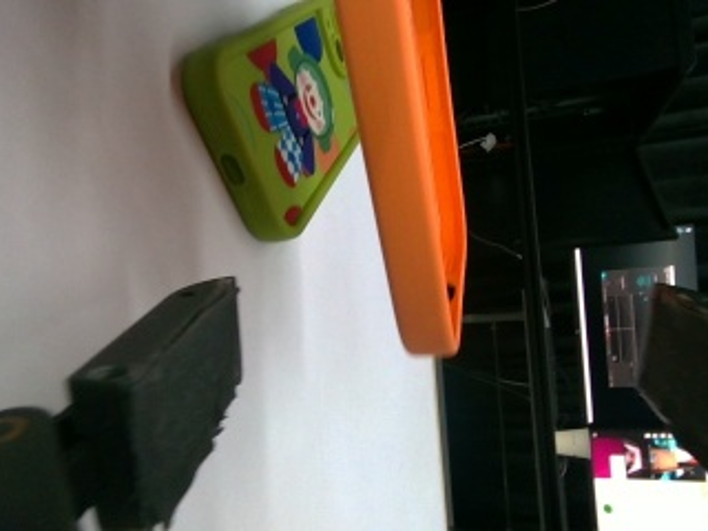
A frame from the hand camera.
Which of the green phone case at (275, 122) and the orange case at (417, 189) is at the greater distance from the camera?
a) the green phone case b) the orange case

a

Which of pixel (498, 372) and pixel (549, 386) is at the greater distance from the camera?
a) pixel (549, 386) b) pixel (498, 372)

b

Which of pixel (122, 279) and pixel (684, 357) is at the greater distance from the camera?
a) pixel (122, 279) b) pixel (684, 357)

a

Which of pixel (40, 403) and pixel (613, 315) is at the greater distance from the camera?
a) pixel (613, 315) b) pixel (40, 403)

a

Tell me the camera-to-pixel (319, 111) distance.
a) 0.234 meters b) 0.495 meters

a

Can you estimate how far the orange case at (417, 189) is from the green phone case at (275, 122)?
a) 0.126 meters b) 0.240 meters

a

